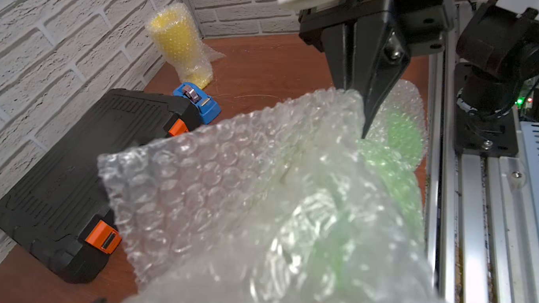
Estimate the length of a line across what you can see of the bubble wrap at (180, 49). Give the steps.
Actual size ≈ 9.4 cm
Opposite edges: (166, 60), (199, 36)
Apparent size = sqrt((199 - 166)^2 + (60 - 36)^2) = 41 px
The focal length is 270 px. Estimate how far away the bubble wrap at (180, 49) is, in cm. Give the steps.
Distance from the camera = focal length * actual size / apparent size = 270 * 9.4 / 41 = 61.9 cm
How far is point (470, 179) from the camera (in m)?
0.371
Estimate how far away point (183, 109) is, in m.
0.530
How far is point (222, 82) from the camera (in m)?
0.681
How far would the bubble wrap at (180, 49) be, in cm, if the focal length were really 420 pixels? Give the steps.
Distance from the camera = focal length * actual size / apparent size = 420 * 9.4 / 41 = 96.3 cm
